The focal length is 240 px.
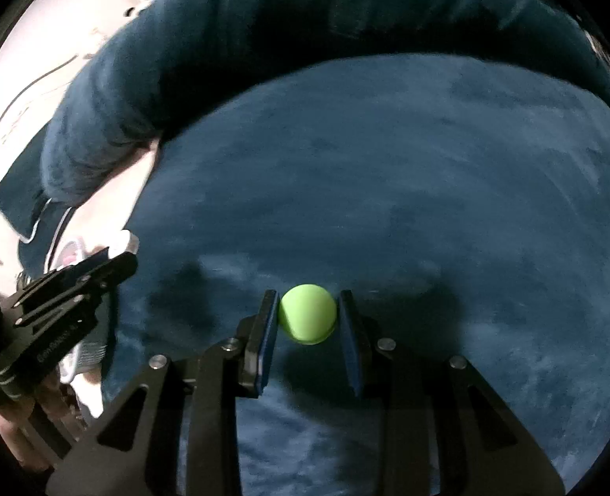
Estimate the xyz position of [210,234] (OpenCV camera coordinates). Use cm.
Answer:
(-10.3, -1.5, 25.0)

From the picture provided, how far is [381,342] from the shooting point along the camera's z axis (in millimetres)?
81

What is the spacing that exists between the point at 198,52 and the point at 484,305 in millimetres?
459

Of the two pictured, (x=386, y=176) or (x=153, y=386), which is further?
(x=386, y=176)

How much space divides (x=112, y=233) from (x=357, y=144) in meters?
0.44

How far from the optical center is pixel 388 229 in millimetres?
189

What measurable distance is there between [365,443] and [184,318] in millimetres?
204

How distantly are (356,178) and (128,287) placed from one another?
325 millimetres

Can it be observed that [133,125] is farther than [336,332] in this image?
Yes

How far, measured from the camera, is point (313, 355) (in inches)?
6.68

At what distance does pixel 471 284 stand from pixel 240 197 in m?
0.24

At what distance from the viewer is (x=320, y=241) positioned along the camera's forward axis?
7.99 inches

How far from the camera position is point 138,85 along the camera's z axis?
259mm

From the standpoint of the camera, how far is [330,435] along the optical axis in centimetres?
14.2

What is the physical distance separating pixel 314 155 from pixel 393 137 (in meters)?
0.09

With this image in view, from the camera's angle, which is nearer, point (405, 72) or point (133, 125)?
point (405, 72)

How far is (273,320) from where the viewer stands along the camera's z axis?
0.10m

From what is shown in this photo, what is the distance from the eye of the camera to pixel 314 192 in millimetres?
227

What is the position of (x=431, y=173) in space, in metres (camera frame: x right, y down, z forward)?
(0.117, -0.068, 0.194)

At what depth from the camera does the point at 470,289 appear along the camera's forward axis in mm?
149

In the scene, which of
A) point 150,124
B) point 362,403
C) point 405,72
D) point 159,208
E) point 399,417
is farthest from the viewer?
point 150,124

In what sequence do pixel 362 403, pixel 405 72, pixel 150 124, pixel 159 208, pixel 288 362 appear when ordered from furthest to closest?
pixel 150 124 > pixel 159 208 > pixel 405 72 > pixel 288 362 > pixel 362 403

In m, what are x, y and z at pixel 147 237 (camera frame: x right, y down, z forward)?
(-0.227, -0.014, 0.295)
